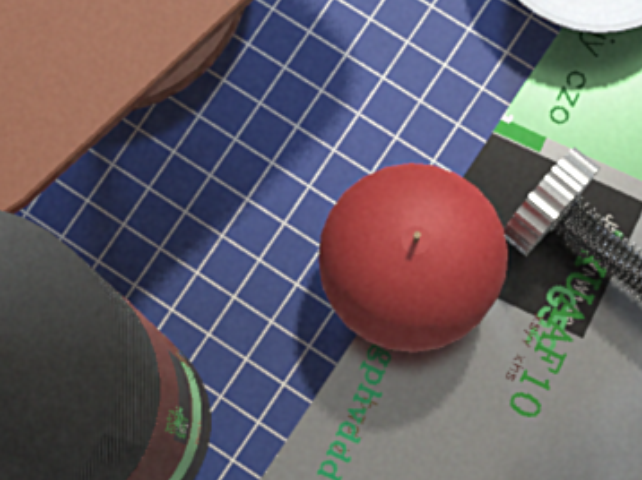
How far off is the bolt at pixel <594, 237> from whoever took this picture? 561 millimeters
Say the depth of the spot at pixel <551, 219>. 548 millimeters
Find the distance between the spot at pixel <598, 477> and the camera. 571 millimeters
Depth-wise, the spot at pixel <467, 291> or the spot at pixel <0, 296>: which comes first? the spot at pixel <0, 296>
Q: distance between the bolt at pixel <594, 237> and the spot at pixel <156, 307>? 192 millimeters
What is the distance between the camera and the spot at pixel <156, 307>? 590 millimeters
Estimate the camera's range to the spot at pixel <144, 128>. 607 millimeters
